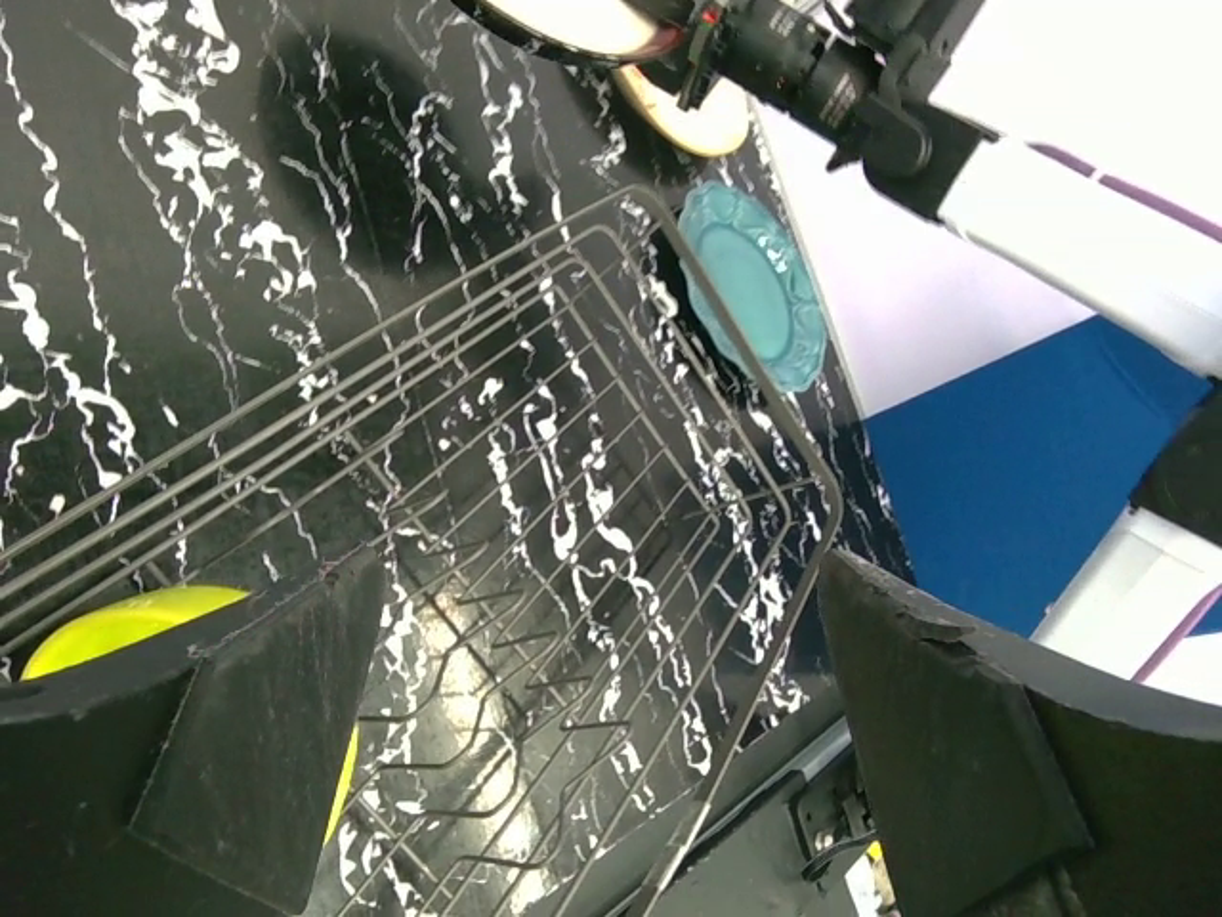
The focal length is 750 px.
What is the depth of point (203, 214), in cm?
37.8
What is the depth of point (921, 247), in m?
0.797
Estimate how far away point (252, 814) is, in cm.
9.4
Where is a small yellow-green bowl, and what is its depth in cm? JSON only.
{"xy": [138, 619], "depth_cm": 22.7}
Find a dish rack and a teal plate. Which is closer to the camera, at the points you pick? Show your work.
Dish rack: pixel (600, 535), depth ≈ 49.9 cm
Teal plate: pixel (749, 256), depth ≈ 71.2 cm
Depths: 49.9 < 71.2
Answer: dish rack
